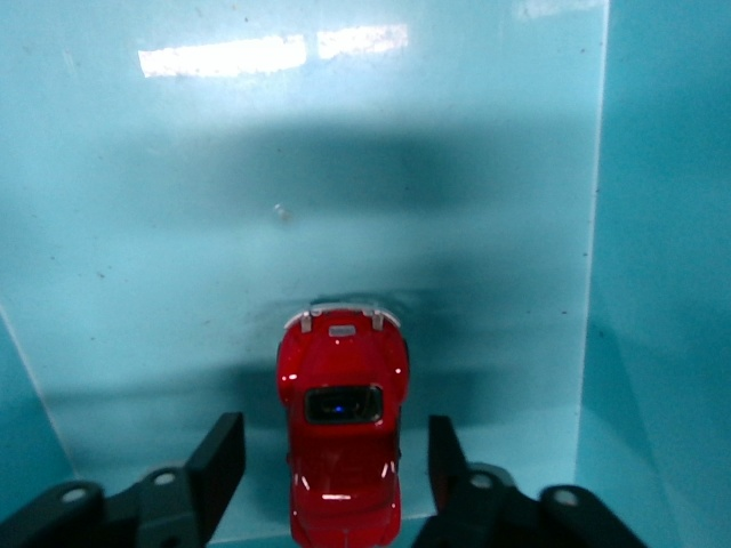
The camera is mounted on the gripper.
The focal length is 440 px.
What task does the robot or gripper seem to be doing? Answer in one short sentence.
It seems to be picking up or putting down the item between its jaws.
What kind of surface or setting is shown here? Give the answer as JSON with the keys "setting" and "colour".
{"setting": "inside of a smooth, shiny bin or tray", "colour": "light blue"}
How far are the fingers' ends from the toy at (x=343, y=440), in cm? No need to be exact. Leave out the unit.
2
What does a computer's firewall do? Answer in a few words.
Blocks unwanted network traffic
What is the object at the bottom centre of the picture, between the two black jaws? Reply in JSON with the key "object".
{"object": "red toy car"}
